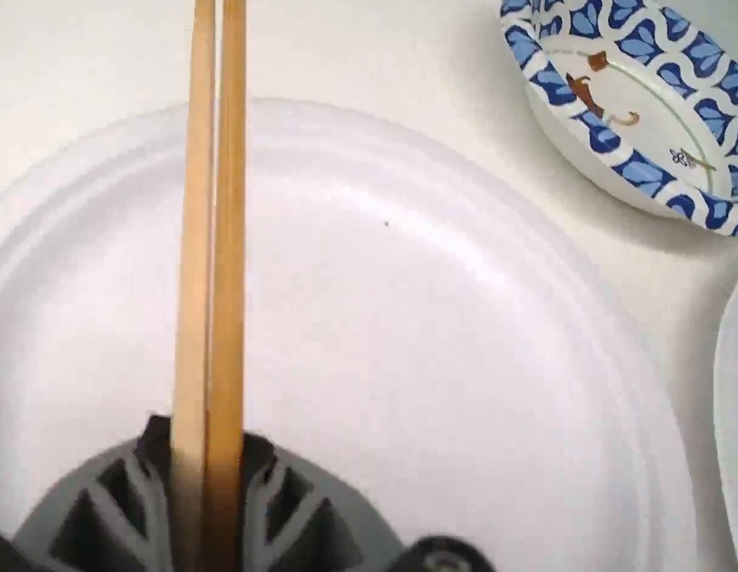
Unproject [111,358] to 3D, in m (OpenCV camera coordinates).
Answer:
(-0.081, 0.024, 0.179)

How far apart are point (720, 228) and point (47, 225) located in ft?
0.89

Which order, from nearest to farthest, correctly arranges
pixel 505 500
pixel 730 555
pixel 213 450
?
pixel 213 450, pixel 505 500, pixel 730 555

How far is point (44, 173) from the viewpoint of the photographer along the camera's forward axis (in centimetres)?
18.5

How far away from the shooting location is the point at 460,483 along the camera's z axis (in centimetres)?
20.3

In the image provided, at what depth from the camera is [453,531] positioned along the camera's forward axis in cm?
19.4

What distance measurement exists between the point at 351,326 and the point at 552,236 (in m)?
0.09

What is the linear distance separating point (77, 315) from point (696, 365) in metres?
0.26

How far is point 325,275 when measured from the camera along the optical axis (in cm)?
22.6

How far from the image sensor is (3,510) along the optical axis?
0.14m

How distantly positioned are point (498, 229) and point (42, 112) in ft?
0.64

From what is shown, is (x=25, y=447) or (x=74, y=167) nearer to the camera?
(x=25, y=447)

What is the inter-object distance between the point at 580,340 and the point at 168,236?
6.34 inches

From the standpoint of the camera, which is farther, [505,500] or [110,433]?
[505,500]

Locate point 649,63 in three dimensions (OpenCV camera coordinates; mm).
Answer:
(175, -134, 377)

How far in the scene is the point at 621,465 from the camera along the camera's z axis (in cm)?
22.1

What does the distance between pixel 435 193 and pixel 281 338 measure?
96mm

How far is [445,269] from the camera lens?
24.9 centimetres

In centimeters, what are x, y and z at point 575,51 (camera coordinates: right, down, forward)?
(12.6, -13.9, 37.0)

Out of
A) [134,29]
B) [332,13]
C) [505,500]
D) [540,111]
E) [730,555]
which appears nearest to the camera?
[505,500]

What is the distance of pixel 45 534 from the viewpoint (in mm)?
76

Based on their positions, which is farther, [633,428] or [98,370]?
[633,428]

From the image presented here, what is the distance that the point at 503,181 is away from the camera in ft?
0.95
